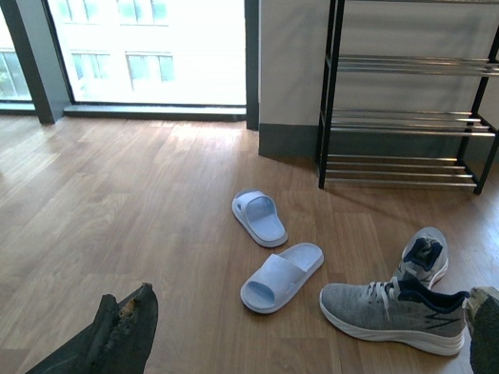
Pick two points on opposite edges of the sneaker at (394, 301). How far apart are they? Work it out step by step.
Actual size: about 11.0 cm
Edge pixels: (387, 340), (399, 280)
Apparent size = sqrt((399 - 387)^2 + (340 - 280)^2) = 61 px
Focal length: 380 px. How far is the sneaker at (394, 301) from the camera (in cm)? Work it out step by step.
Depth = focal length * actual size / apparent size = 380 * 11.0 / 61 = 68.5 cm
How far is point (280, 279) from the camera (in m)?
0.783
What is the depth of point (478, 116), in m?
1.218
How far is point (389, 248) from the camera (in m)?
0.952
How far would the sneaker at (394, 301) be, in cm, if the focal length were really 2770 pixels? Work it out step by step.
Depth = focal length * actual size / apparent size = 2770 * 11.0 / 61 = 499.5 cm
